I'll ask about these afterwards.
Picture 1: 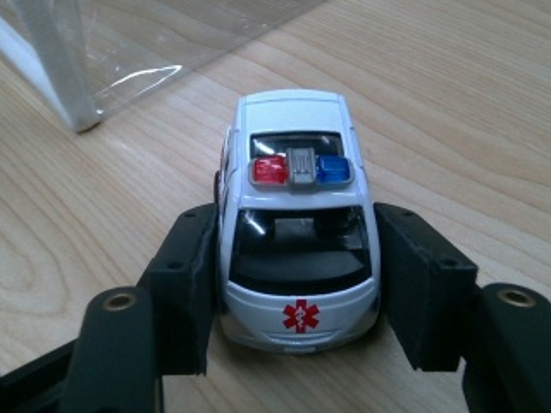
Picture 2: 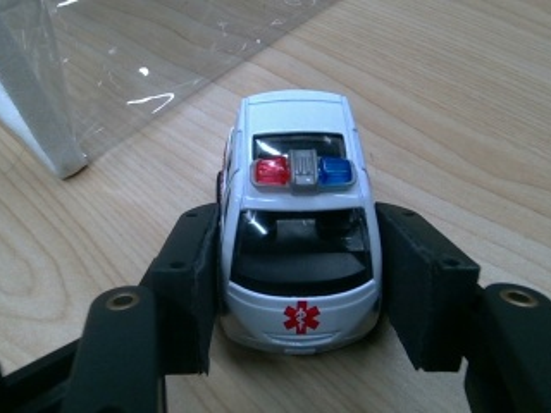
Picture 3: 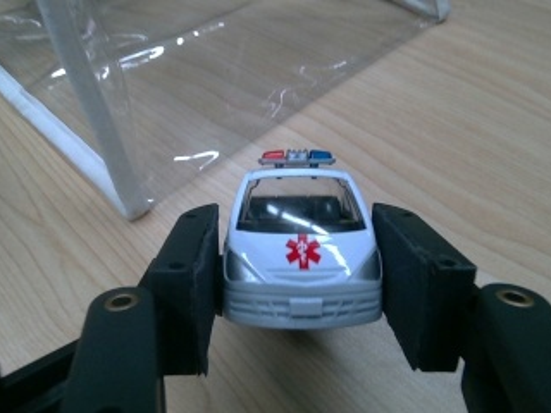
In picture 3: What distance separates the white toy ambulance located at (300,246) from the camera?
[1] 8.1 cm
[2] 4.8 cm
1
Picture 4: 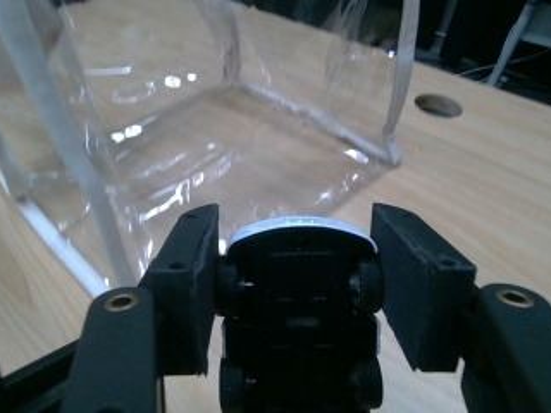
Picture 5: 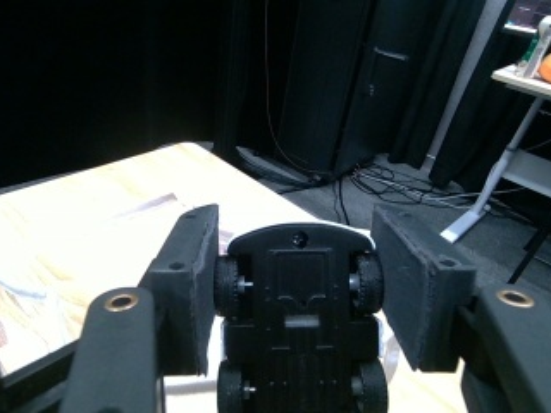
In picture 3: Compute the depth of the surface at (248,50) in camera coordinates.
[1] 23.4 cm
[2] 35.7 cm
1
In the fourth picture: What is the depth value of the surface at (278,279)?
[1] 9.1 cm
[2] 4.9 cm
1
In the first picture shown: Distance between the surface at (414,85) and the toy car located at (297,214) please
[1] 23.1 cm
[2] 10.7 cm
2
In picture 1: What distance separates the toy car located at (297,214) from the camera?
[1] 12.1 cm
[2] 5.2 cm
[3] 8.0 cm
3
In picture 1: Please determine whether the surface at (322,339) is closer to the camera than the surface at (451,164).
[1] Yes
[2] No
1
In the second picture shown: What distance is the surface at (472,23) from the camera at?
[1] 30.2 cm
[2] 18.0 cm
2
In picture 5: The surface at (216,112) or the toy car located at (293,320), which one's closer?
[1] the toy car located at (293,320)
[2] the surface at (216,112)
1
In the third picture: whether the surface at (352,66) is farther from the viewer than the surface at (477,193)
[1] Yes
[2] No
1
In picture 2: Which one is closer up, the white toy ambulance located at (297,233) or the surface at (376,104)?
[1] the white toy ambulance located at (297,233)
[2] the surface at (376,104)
1
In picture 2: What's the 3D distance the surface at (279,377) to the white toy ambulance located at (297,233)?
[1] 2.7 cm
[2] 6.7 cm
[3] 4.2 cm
3
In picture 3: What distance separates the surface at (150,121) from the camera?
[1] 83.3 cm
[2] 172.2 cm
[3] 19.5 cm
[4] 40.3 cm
3
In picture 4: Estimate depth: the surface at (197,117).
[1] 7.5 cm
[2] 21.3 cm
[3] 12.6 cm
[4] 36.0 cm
4
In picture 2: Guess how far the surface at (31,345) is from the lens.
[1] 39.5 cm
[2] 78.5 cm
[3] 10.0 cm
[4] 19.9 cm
3
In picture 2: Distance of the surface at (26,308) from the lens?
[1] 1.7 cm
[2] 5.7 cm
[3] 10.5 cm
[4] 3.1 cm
3
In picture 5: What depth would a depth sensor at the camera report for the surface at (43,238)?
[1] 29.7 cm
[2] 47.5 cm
2
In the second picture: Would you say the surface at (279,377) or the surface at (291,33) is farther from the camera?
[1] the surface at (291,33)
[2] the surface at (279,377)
1
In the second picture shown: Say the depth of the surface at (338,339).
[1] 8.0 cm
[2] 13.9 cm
1
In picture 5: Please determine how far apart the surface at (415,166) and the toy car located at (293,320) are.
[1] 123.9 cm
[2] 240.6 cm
2
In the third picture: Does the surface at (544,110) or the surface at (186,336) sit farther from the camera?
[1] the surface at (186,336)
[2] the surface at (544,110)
2
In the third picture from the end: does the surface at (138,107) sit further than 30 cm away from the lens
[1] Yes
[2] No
2
